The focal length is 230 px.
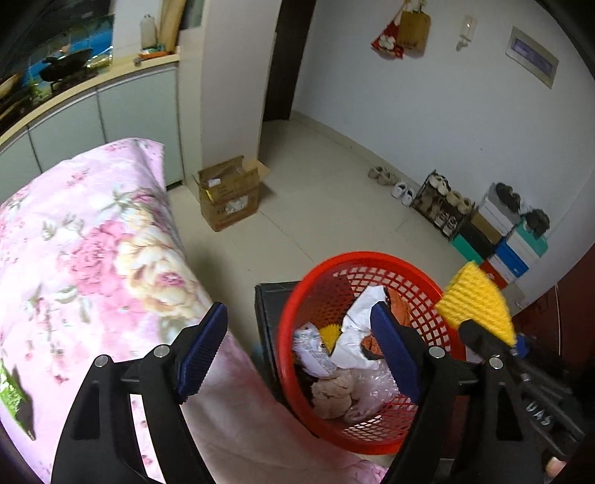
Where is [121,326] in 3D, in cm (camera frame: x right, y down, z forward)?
(-12.8, 5.7, 12.3)

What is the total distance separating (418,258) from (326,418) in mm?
1208

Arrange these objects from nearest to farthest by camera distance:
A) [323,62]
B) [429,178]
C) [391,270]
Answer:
[391,270] < [429,178] < [323,62]

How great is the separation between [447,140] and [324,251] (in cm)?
124.3

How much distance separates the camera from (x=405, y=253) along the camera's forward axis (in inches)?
47.76

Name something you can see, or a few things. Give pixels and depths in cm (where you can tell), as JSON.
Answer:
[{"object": "printed snack bag", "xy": [312, 354], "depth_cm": 22.7}, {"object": "pink floral cloth", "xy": [92, 260]}, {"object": "basket", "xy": [324, 268], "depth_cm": 21.7}]

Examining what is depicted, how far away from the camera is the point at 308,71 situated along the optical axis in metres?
1.718

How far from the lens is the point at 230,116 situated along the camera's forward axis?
2.734 ft

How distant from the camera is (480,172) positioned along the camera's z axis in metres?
1.173

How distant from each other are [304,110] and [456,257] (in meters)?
1.922

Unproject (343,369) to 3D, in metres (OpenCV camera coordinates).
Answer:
(0.053, 0.140, 0.234)

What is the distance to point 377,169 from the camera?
1624 mm

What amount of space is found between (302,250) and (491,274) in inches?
55.25

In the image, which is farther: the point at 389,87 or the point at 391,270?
the point at 389,87

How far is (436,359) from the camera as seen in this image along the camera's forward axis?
0.064 meters

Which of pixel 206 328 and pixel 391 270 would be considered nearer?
pixel 206 328

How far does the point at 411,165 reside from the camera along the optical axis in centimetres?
158.9

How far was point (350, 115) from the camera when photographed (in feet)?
5.713
